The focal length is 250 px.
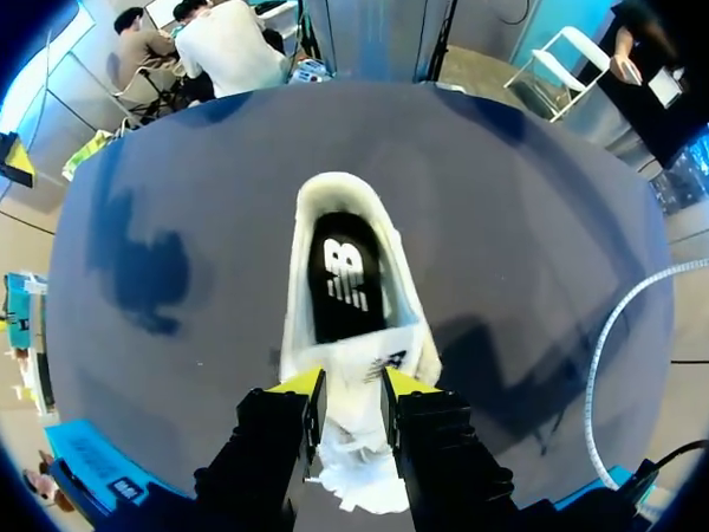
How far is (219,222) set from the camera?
0.849ft

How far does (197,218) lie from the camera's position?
10.33 inches

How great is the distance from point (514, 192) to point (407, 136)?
0.148 meters

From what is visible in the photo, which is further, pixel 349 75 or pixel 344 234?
pixel 349 75

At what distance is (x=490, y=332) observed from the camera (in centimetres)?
22.1

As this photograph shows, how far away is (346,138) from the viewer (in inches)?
10.71

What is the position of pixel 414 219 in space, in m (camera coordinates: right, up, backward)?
(0.061, 0.048, -0.248)

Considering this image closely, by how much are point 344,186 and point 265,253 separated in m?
0.149

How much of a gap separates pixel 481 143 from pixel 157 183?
467 mm

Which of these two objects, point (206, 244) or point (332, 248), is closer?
point (332, 248)

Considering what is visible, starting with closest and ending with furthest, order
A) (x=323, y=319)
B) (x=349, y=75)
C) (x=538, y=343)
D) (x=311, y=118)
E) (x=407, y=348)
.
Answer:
(x=407, y=348), (x=323, y=319), (x=538, y=343), (x=311, y=118), (x=349, y=75)

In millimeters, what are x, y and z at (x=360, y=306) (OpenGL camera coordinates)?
(5, -32, -197)

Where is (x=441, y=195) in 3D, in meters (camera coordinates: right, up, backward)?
(0.094, 0.076, -0.252)

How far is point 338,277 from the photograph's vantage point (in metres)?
0.199

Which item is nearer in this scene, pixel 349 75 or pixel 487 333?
pixel 487 333

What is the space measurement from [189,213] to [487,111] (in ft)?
1.427

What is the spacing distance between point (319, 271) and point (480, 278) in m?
0.160

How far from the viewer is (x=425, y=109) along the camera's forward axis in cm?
27.9

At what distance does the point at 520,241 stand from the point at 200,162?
1.386ft

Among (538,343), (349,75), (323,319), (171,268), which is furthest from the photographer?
(349,75)

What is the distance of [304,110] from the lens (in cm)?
28.6

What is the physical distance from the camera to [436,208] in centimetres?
24.9

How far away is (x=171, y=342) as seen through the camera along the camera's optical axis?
0.767ft
